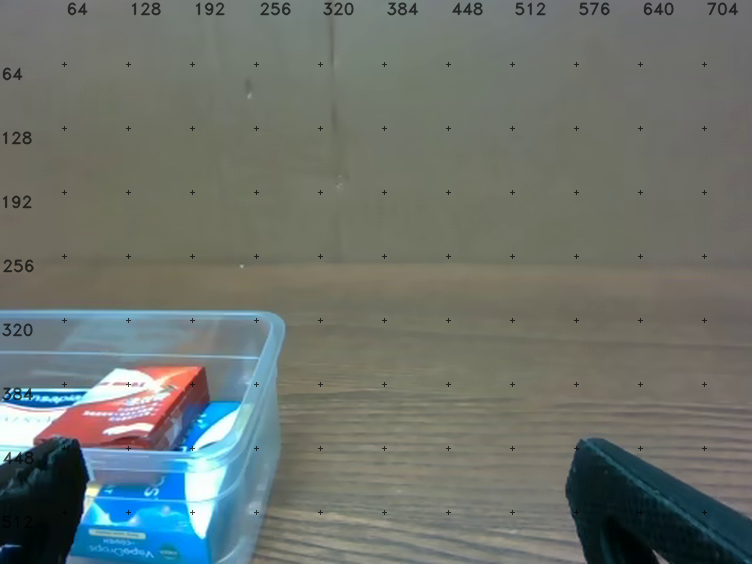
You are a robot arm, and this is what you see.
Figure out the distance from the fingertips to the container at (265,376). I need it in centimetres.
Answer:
Distance from the claw tips to the container at (265,376) is estimated at 17.7 cm.
